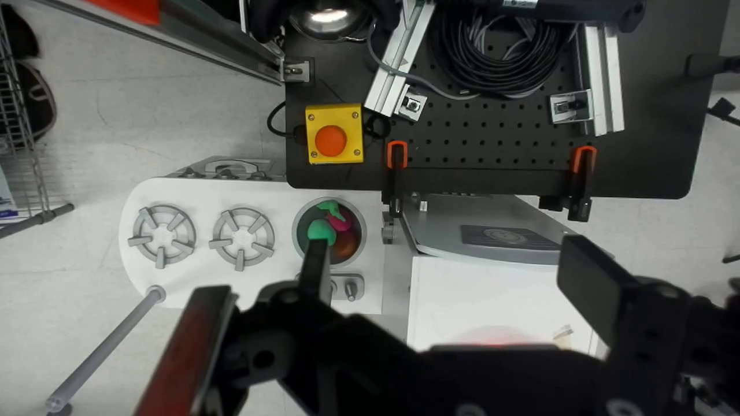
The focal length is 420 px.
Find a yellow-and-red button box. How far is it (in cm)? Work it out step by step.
Pixel: (314, 123)
Edges: (307, 135), (362, 132)
Size in pixels = sqrt((362 - 307)^2 + (135 - 132)^2) = 55 px
Actual size ≈ 7.3 cm
Depth = focal length * actual size / size in pixels = 420 * 7.3 / 55 = 55.7 cm
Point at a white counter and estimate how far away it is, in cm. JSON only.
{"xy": [260, 191], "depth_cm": 91.8}
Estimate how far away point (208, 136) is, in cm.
134.7
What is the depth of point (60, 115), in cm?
132.5
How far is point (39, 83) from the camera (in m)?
1.27
